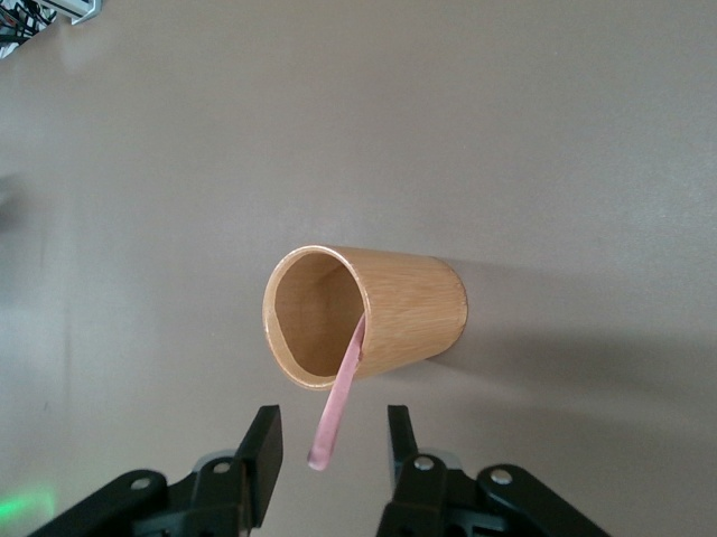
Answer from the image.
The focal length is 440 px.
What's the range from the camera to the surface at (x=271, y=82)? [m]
~0.449 metres
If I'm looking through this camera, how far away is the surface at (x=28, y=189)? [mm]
~822 millimetres
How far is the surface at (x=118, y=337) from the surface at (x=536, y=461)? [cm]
~57.2 centimetres
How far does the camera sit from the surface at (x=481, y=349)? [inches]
~12.6 inches
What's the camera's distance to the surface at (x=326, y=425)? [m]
~0.164 metres
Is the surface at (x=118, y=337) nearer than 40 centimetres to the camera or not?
No
